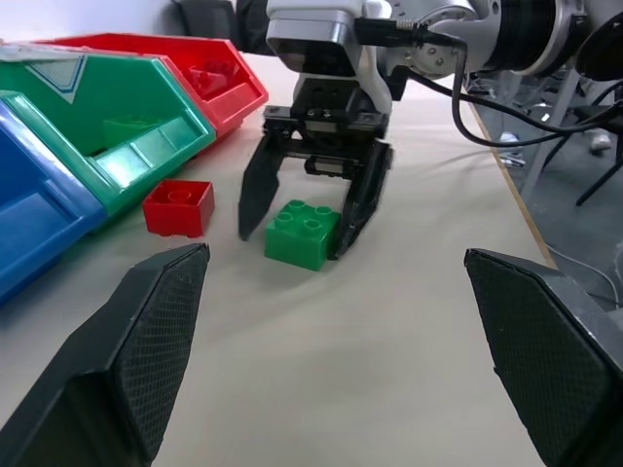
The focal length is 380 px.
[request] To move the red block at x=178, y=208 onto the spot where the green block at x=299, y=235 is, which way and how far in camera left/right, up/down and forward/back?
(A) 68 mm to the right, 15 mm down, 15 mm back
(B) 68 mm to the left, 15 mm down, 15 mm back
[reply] (A) 68 mm to the right, 15 mm down, 15 mm back
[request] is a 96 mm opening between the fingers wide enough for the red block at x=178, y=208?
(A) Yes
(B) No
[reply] (A) Yes
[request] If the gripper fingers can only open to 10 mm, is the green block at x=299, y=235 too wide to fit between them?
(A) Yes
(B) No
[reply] (A) Yes
